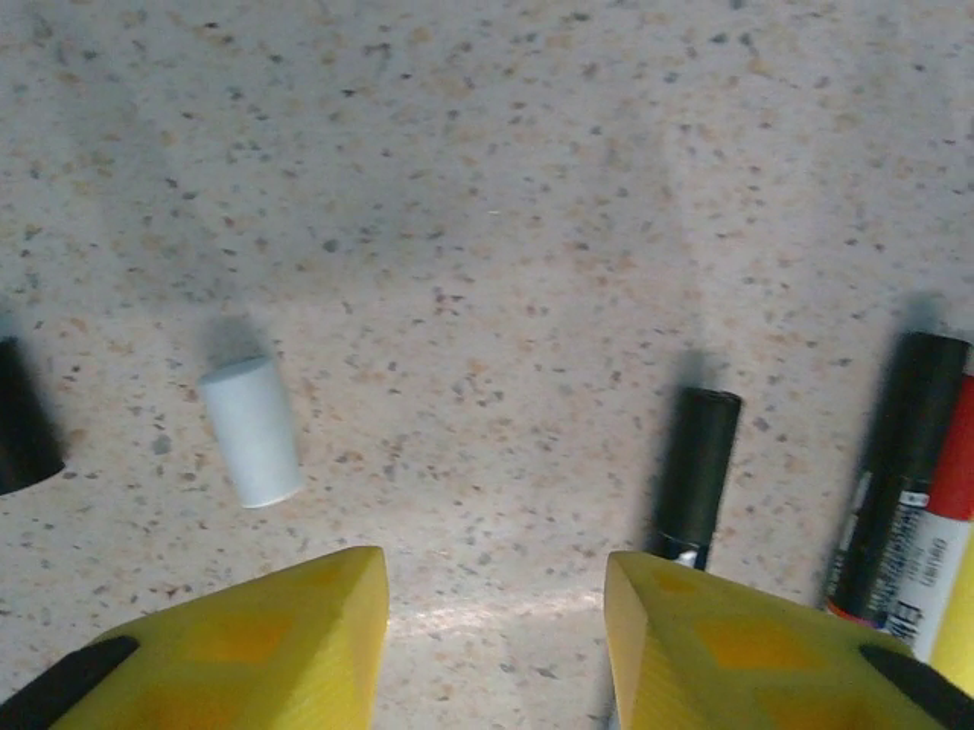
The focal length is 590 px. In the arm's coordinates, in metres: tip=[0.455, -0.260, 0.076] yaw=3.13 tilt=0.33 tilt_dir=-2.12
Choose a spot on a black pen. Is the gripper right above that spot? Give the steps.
Black pen: pixel (898, 472)
Spot straight below the gripper: (455, 456)
Error right in the picture ≈ 0.116 m
Error up in the picture ≈ -0.007 m
Picture right, in the arm's axes = (cos(yaw), sin(yaw)) = (cos(3.13), sin(3.13)) = (-1.000, 0.012)
Picture up, in the arm's axes = (-sin(yaw), cos(yaw)) = (-0.012, -1.000)
Move = error right * picture right + error up * picture up = 0.116 * (-1.000, 0.012) + (-0.007) * (-0.012, -1.000) = (-0.116, 0.008) m
Target = tip + move = (0.455, -0.260) + (-0.116, 0.008) = (0.339, -0.252) m
Distance to move = sqrt((-0.116)^2 + 0.008^2) = 0.116 m
Lined up (within 0.02 m)? 0.116 >= 0.02, so no
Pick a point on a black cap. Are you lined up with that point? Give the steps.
Black cap: pixel (22, 420)
Spot straight below the gripper: (455, 456)
Error right in the picture ≈ -0.094 m
Error up in the picture ≈ 0.016 m
Picture right, in the arm's axes = (cos(yaw), sin(yaw)) = (cos(3.13), sin(3.13)) = (-1.000, 0.012)
Picture up, in the arm's axes = (-sin(yaw), cos(yaw)) = (-0.012, -1.000)
Move = error right * picture right + error up * picture up = -0.094 * (-1.000, 0.012) + 0.016 * (-0.012, -1.000) = (0.094, -0.017) m
Target = tip + move = (0.455, -0.260) + (0.094, -0.017) = (0.549, -0.277) m
Distance to move = sqrt(0.094^2 + (-0.017)^2) = 0.096 m
Lined up (within 0.02 m)? 0.096 >= 0.02, so no
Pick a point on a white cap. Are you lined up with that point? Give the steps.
White cap: pixel (253, 432)
Spot straight below the gripper: (455, 456)
Error right in the picture ≈ -0.046 m
Error up in the picture ≈ 0.011 m
Picture right, in the arm's axes = (cos(yaw), sin(yaw)) = (cos(3.13), sin(3.13)) = (-1.000, 0.012)
Picture up, in the arm's axes = (-sin(yaw), cos(yaw)) = (-0.012, -1.000)
Move = error right * picture right + error up * picture up = -0.046 * (-1.000, 0.012) + 0.011 * (-0.012, -1.000) = (0.046, -0.012) m
Target = tip + move = (0.455, -0.260) + (0.046, -0.012) = (0.501, -0.272) m
Distance to move = sqrt(0.046^2 + (-0.012)^2) = 0.048 m
Lined up (within 0.02 m)? 0.048 >= 0.02, so no
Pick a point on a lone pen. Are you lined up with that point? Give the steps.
Lone pen: pixel (694, 475)
Spot straight below the gripper: (455, 456)
Error right in the picture ≈ 0.059 m
Error up in the picture ≈ -0.004 m
Picture right, in the arm's axes = (cos(yaw), sin(yaw)) = (cos(3.13), sin(3.13)) = (-1.000, 0.012)
Picture up, in the arm's axes = (-sin(yaw), cos(yaw)) = (-0.012, -1.000)
Move = error right * picture right + error up * picture up = 0.059 * (-1.000, 0.012) + (-0.004) * (-0.012, -1.000) = (-0.059, 0.005) m
Target = tip + move = (0.455, -0.260) + (-0.059, 0.005) = (0.396, -0.255) m
Distance to move = sqrt((-0.059)^2 + 0.005^2) = 0.059 m
Lined up (within 0.02 m)? 0.059 >= 0.02, so no
